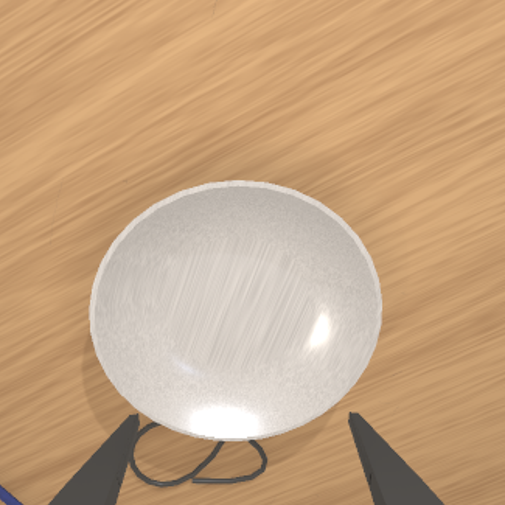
The spot at pixel (145, 86), relative to the gripper: left side or right side?
Answer:
The side of the gripper that the spot at pixel (145, 86) is on is the left.
What left-right and up-down translation of the end effector aligns it with the pencil, leaving depth alone? Roughly is fine.
Answer:
The horizontal and vertical correction to target the pencil is 7in to the left and 7in down.
Are my finger tips less than 2in off from the bowl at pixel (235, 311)?
Answer:
no
